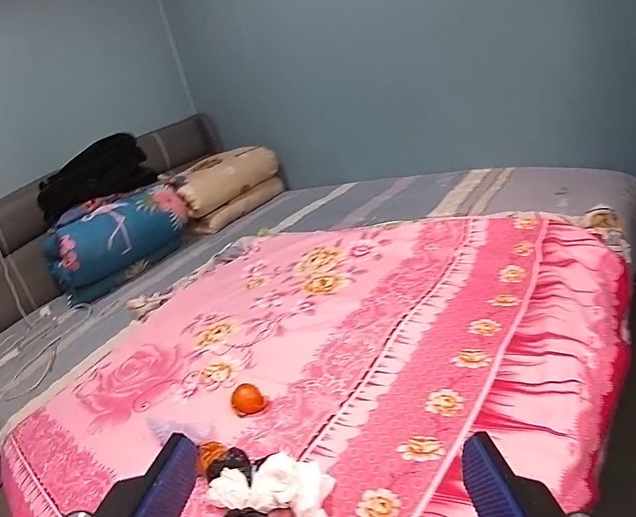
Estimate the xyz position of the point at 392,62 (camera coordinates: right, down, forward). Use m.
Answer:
(0.316, -0.879, 1.707)

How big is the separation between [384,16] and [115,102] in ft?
5.406

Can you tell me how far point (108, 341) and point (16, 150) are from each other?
1.504 metres

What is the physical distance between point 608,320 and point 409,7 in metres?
1.516

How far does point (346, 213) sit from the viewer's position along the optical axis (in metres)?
1.595

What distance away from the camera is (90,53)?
82.70 inches

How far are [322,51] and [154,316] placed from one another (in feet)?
4.851

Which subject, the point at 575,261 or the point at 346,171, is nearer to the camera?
the point at 575,261

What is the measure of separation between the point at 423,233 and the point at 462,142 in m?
0.856

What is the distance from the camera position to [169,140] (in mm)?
2474

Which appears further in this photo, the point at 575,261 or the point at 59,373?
the point at 59,373

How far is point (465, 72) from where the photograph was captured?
1521 mm

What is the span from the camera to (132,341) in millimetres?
1066

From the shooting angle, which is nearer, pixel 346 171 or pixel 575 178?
pixel 575 178

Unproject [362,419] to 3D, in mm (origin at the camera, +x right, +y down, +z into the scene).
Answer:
(62, 219, 548)

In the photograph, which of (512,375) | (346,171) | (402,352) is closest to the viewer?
(512,375)

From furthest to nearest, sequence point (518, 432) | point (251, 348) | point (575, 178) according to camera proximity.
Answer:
1. point (575, 178)
2. point (251, 348)
3. point (518, 432)

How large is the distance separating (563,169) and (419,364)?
118.7 cm

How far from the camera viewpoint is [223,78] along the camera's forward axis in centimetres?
240.5

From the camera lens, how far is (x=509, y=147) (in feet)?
5.065

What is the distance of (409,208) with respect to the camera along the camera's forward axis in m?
1.433

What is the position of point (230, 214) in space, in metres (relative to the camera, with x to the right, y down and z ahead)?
(-0.434, -0.226, 2.077)

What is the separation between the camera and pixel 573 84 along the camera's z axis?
49.39 inches
